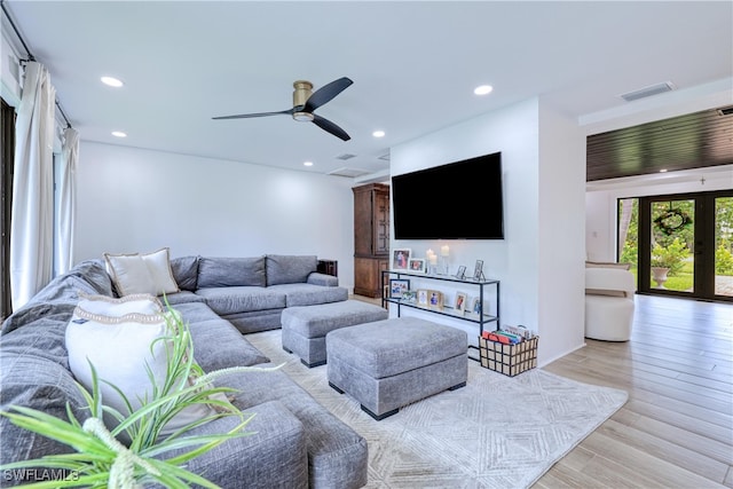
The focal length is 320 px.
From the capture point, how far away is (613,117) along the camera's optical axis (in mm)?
3193

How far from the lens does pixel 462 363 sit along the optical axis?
99.1 inches

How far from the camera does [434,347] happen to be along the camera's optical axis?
2332mm

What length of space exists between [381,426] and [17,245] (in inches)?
98.3

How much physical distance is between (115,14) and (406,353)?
2.68 metres

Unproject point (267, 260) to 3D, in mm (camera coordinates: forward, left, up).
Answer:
(4801, 1470, -238)

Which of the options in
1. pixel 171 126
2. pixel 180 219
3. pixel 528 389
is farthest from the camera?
pixel 180 219

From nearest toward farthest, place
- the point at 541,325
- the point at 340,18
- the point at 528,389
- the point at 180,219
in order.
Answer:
1. the point at 340,18
2. the point at 528,389
3. the point at 541,325
4. the point at 180,219

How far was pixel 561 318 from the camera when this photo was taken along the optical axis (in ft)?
10.7

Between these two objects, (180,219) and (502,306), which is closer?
(502,306)

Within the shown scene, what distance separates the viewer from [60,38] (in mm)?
2053

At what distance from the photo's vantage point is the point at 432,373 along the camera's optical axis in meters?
2.33

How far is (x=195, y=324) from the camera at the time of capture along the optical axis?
2.58 m

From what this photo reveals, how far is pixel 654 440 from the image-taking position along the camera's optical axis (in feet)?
6.20

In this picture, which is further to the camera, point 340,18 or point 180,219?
point 180,219

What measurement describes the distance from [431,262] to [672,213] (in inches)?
230

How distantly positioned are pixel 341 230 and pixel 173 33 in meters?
4.85

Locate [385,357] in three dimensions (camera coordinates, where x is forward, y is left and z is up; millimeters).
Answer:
(2109, -123, -739)

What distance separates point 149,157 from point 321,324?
3.75m

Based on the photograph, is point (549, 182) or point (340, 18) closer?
point (340, 18)

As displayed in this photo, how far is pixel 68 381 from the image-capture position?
866 millimetres

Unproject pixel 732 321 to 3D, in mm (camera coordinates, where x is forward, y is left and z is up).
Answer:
(4535, -5129, -1075)

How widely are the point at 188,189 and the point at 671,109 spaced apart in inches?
231
